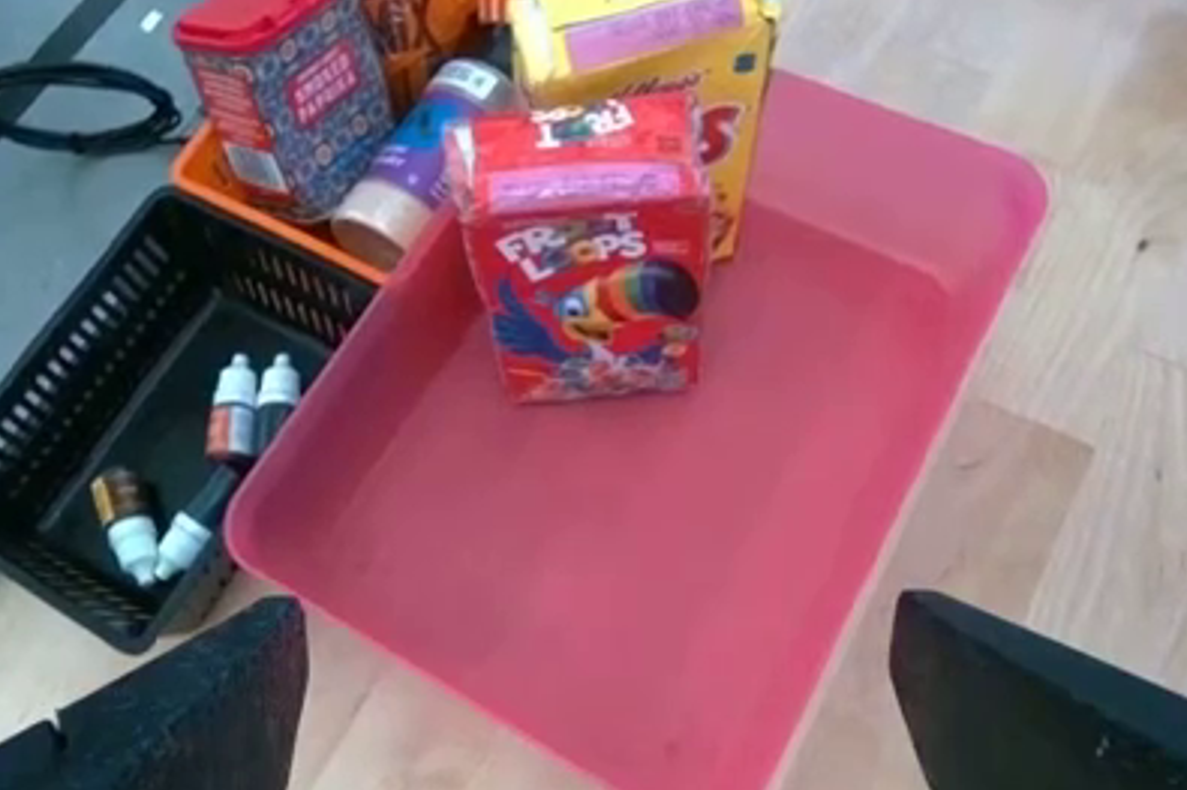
| Distance (the red container seen at 274,37, the yellow carton seen at 644,28) | 0.136 m |
| the red carton seen at 584,193 real width | 0.071 m |
| the yellow carton seen at 644,28 observed depth | 0.291 m |
| more distant: the black basket seen at 187,298 or the red carton seen at 584,193 | The black basket |
